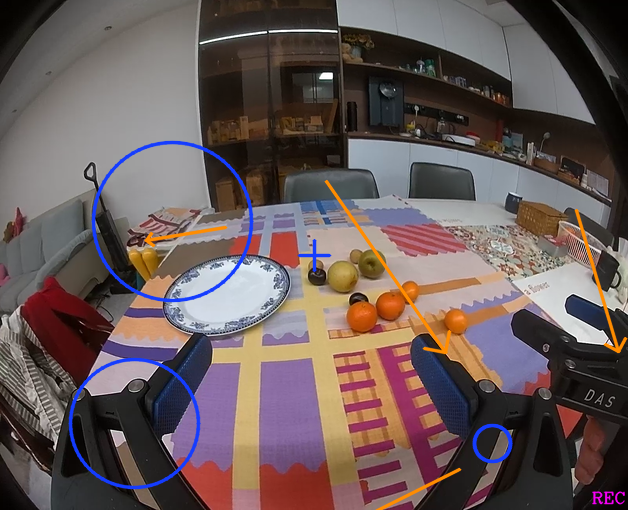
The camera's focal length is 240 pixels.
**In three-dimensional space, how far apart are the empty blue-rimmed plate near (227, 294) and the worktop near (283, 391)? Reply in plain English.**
Approximately 0.204 m.

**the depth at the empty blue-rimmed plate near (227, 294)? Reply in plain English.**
That's 0.380 m.

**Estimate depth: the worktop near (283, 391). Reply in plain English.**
0.232 m, roughly.

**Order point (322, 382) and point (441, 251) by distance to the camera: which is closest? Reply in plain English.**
Point (322, 382) is nearer.

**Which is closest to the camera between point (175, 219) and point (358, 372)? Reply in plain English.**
Point (358, 372) is nearer.

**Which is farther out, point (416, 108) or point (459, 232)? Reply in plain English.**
Point (416, 108) is further away.

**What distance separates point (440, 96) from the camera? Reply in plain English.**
Looks like 1.392 m.

